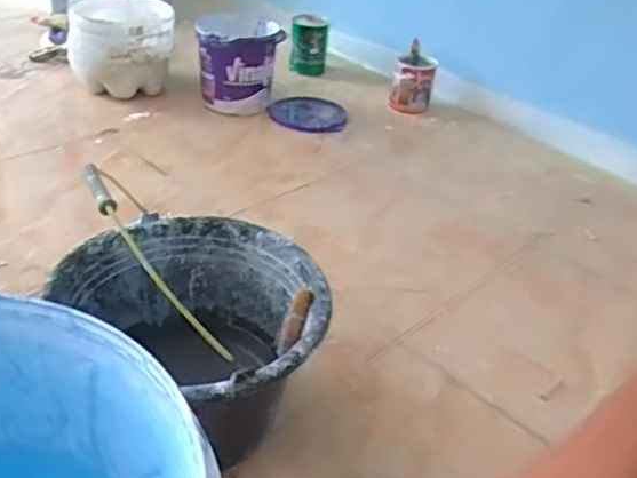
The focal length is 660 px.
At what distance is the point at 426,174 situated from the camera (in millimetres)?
1423

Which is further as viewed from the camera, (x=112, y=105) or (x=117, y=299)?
(x=112, y=105)

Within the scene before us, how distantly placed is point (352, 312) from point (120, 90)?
0.839 meters

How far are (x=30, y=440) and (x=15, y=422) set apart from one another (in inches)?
0.70

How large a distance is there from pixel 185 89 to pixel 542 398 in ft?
3.569

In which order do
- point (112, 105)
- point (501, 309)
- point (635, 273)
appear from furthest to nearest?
point (112, 105), point (635, 273), point (501, 309)

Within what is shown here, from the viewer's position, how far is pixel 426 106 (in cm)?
159.5

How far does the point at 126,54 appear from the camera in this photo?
1.444m

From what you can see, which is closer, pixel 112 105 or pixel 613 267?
pixel 613 267

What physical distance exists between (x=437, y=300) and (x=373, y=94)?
89.5cm

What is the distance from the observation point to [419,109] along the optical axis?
62.70 inches

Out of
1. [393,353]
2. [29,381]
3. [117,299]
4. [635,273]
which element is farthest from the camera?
[635,273]

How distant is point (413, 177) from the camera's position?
1419 mm

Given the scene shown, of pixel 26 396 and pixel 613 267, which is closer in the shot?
pixel 26 396

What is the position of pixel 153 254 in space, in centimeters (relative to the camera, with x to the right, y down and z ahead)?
(-20.2, 1.9, 81.9)

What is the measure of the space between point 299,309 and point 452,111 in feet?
3.047

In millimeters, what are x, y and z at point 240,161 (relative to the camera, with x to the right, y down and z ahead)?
(-151, -151, 1291)

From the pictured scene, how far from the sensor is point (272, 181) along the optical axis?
4.072 ft

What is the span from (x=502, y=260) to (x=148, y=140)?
73.8cm

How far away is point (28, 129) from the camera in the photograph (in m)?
1.359

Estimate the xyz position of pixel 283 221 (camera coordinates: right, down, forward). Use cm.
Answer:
(-6.0, -3.0, 113.4)

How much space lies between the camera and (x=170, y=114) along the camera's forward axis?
4.784 ft

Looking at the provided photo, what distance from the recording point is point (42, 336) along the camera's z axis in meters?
0.421
